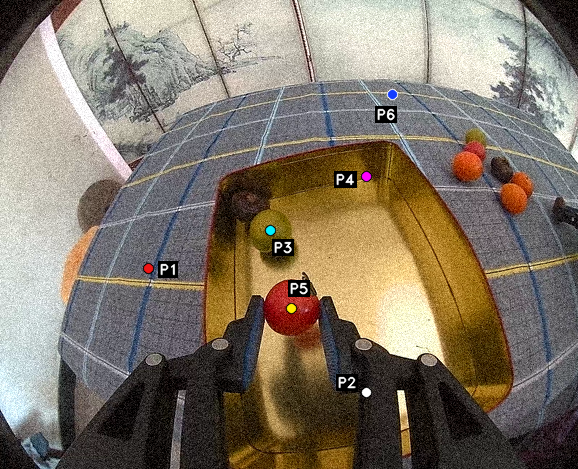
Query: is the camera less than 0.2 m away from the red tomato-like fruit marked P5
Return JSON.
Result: {"estimate": true}
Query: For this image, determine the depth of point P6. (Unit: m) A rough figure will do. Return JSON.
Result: {"estimate_m": 0.37}
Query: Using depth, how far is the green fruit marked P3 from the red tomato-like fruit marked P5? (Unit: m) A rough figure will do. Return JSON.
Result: {"estimate_m": 0.08}
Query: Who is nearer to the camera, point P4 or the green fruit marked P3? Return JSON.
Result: {"estimate": "green fruit marked P3"}
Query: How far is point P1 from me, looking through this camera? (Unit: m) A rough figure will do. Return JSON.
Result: {"estimate_m": 0.23}
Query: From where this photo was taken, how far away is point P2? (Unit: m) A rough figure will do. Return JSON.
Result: {"estimate_m": 0.05}
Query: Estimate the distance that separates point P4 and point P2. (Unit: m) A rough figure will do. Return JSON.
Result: {"estimate_m": 0.22}
